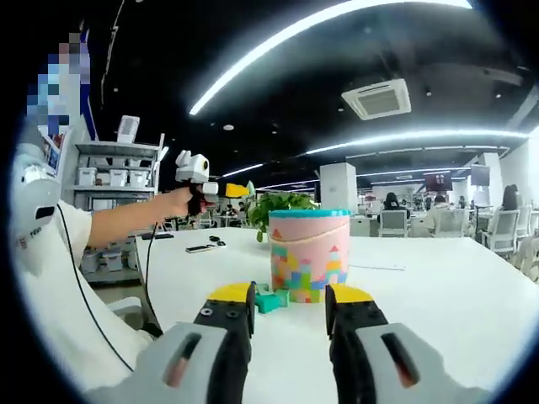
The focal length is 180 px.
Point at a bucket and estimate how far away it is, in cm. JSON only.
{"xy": [309, 240], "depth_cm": 33.9}
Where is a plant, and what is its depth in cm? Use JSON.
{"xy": [283, 201], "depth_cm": 81.0}
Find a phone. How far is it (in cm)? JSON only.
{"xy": [199, 248], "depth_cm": 82.2}
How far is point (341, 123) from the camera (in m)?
3.112
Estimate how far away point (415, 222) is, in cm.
232.0
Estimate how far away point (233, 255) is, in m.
0.771
